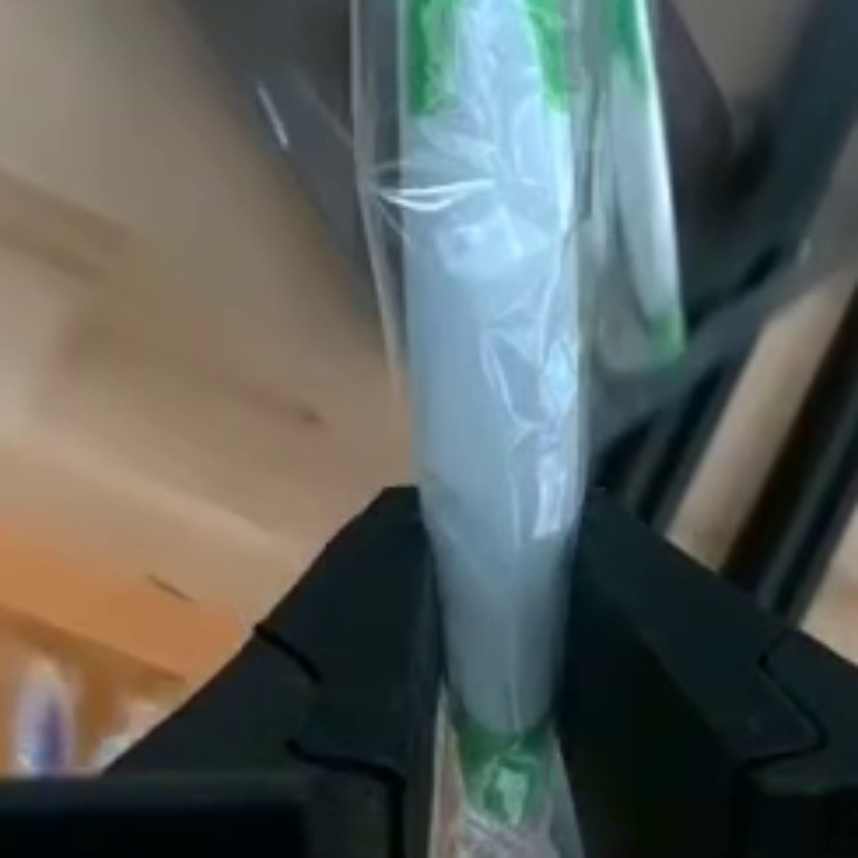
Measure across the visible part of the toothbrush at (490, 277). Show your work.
Physical span ≈ 1.4 cm
Endpoints: (406, 280), (577, 275)
Span in pixels = √((577 - 406)² + (280 - 275)²) = 171 px
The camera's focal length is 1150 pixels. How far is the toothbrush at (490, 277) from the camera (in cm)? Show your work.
Distance = focal length · physical span / span in pixels = 1150 · 1.4 / 171 = 9.4 cm
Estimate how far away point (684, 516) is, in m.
0.337
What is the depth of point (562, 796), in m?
0.099
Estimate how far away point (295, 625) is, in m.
0.076
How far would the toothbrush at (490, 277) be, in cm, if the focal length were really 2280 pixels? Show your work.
Distance = focal length · physical span / span in pixels = 2280 · 1.4 / 171 = 18.7 cm
